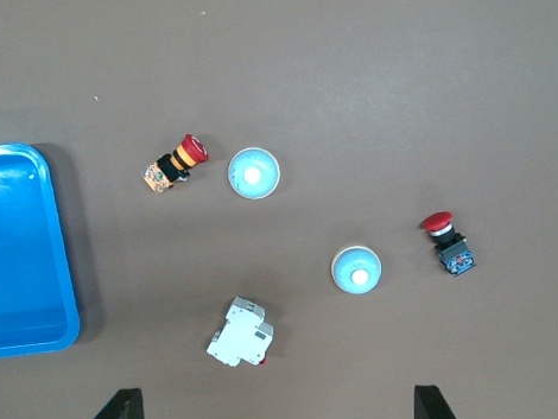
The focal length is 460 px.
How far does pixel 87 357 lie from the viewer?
2.069 feet

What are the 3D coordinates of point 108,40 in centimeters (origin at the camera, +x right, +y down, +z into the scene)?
(-20.4, -20.3, 57.5)

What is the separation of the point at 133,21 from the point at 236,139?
184 mm

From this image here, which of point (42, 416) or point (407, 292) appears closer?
point (407, 292)

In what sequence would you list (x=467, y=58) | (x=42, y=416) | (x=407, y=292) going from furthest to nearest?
(x=42, y=416)
(x=407, y=292)
(x=467, y=58)

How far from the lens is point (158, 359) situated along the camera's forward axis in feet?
2.06

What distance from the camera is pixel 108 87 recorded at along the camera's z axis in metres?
0.58

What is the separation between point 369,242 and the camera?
59.5 cm

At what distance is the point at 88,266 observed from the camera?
0.61 metres

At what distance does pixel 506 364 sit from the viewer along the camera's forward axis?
23.98 inches

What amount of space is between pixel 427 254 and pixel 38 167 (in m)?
0.49

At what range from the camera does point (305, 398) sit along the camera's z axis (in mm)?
627

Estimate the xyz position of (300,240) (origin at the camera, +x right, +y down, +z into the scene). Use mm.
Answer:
(29, 41, 598)

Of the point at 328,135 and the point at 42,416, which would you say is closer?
the point at 328,135

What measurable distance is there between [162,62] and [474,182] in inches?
16.49

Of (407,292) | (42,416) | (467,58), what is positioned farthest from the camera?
(42,416)

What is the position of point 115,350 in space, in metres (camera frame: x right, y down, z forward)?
(-0.220, 0.192, 0.628)

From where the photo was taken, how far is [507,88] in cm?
56.1

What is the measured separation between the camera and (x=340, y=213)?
0.59m

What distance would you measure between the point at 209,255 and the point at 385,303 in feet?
0.79

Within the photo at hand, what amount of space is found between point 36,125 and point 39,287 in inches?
8.24

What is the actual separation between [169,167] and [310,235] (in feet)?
0.64

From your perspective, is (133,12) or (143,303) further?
(143,303)
